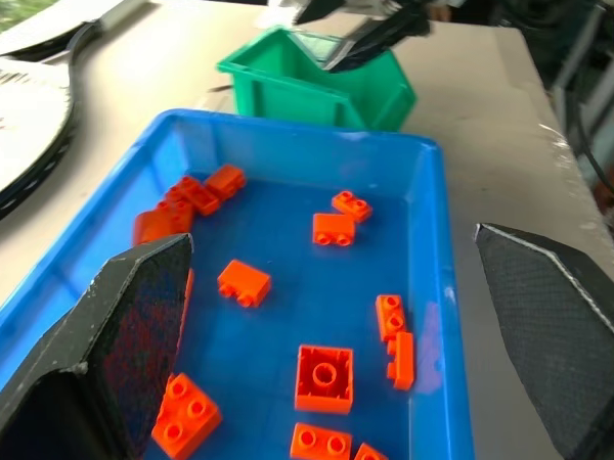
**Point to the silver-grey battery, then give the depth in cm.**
I can't tell, because I don't see any silver-grey battery.

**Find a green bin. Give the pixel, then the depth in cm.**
(278, 91), 34.8 centimeters

